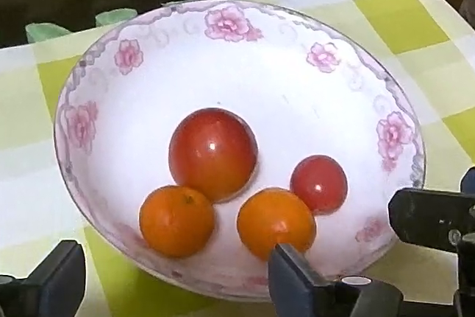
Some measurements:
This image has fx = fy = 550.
1. If this photo were printed on thin paper and viewed through the back against a light, would the small red tomato seen at (318, 180) appear to the right or left of the orange fruit seen at (175, 214)?
left
2. Which half of the frame is the worse place to drop a tool that must not touch the small red tomato seen at (318, 180), right or left?
right
